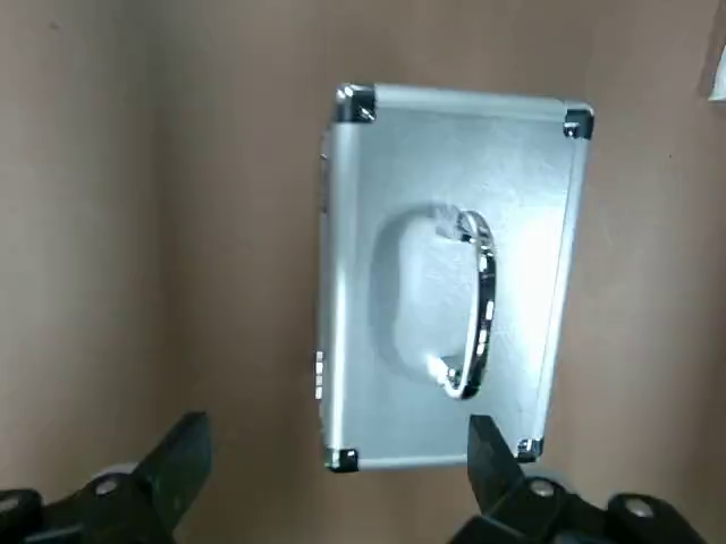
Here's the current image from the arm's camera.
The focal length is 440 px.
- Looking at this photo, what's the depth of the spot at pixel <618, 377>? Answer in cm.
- 49.7 cm
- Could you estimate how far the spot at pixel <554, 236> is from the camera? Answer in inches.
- 10.8 in
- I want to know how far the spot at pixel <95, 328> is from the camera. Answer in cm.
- 40.2 cm
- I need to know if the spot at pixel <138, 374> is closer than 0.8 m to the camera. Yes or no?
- yes
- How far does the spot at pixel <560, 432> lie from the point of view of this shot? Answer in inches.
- 19.8 in
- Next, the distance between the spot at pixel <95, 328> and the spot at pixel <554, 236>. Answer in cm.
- 39.5 cm
